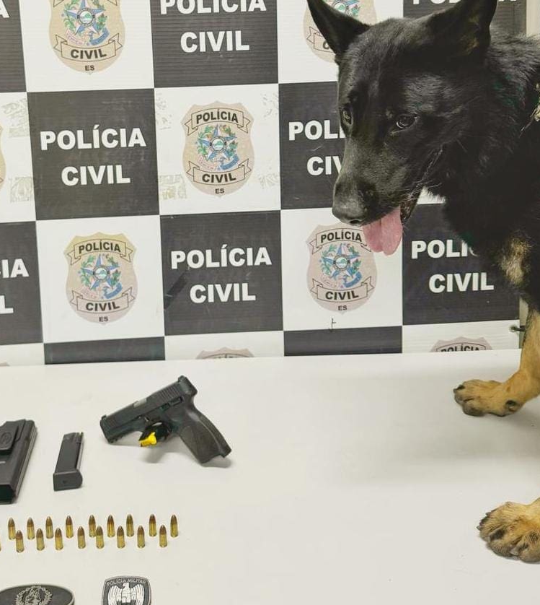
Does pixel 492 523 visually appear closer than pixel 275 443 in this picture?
Yes

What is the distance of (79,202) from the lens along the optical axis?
160 cm

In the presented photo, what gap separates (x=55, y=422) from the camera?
135 cm

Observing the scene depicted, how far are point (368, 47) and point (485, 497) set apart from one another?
28.0 inches

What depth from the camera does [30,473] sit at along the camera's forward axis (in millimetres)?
1161

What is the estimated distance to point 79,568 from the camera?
2.99ft

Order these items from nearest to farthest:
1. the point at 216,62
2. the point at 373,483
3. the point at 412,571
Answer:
1. the point at 412,571
2. the point at 373,483
3. the point at 216,62

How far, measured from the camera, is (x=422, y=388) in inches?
58.6

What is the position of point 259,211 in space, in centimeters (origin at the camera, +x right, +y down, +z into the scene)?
(-3, -21, 163)

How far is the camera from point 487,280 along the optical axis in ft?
5.54

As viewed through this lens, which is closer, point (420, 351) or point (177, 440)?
point (177, 440)

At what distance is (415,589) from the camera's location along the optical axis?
87cm

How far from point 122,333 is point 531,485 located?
3.23 feet

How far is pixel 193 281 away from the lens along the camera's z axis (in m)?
1.66

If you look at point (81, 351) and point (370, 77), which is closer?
point (370, 77)

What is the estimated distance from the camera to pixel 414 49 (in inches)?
39.7

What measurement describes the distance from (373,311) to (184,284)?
1.52 feet

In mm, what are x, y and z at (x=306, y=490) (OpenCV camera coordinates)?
(58, 296, 1099)

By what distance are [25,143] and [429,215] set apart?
947 millimetres

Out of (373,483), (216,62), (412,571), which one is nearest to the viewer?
(412,571)

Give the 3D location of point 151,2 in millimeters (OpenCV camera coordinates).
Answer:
(-261, -657, 1510)

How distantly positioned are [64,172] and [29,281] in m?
0.27

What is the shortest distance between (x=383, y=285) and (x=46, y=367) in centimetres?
84
